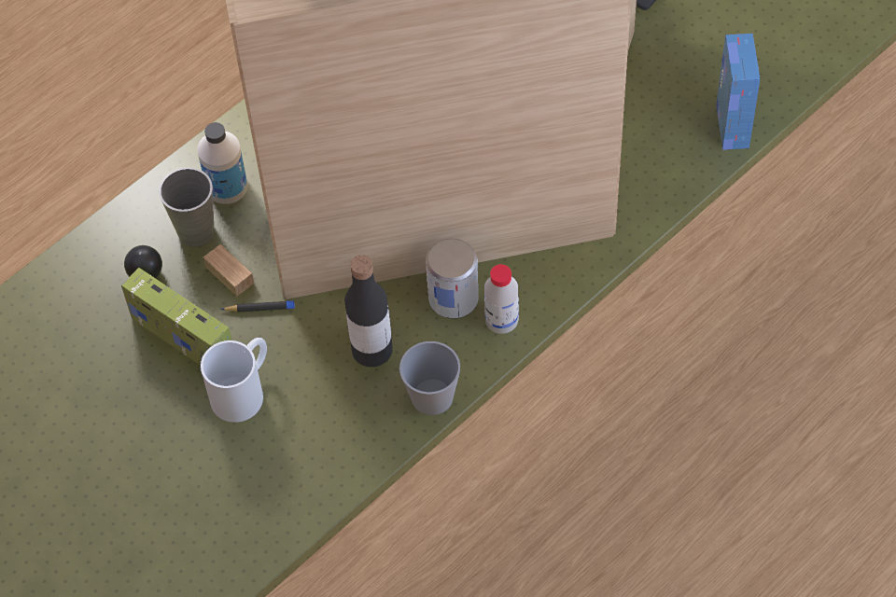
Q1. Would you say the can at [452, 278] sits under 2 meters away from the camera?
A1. No

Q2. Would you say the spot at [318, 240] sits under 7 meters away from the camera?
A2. Yes

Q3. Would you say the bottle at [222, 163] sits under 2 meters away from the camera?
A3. No

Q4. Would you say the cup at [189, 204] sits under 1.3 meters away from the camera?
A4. No

